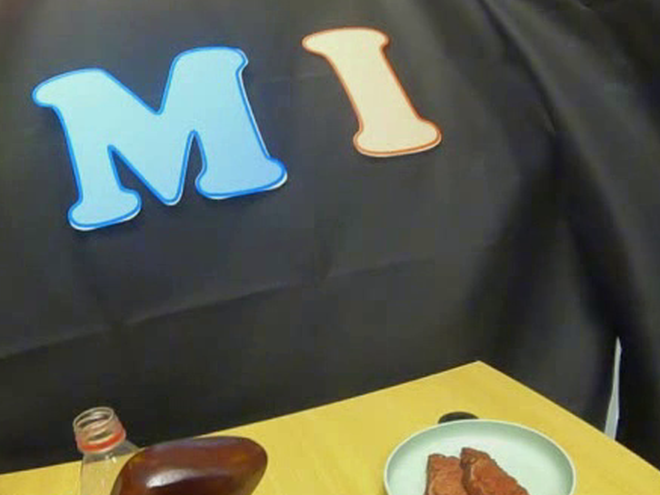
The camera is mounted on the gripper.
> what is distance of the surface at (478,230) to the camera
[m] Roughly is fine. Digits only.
0.84
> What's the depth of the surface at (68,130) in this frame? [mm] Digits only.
665
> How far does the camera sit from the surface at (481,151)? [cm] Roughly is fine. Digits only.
86
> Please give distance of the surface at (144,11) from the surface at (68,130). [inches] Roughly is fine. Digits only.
12
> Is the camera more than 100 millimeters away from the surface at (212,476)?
no
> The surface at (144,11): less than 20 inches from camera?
no
